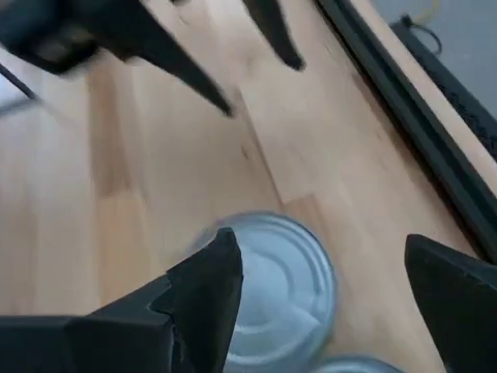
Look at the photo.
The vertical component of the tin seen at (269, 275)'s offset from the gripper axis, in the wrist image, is 0.048m down.
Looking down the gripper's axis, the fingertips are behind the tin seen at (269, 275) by 0.054m.
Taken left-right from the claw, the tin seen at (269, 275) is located 0.024m left.
